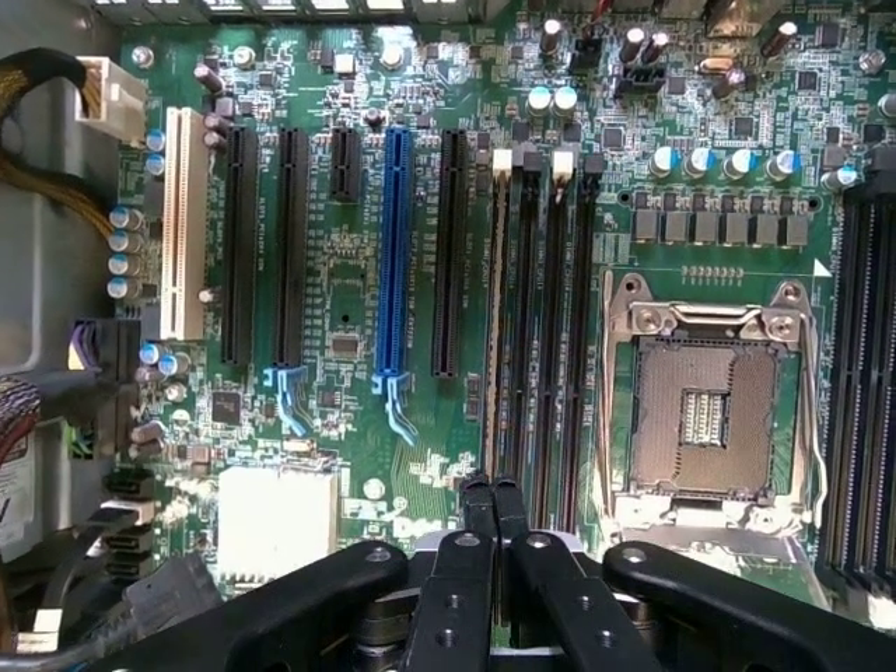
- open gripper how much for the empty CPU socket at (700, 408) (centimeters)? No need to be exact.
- I'd put it at 5 cm.
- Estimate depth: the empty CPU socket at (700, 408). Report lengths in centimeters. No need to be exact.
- That's 20 cm.
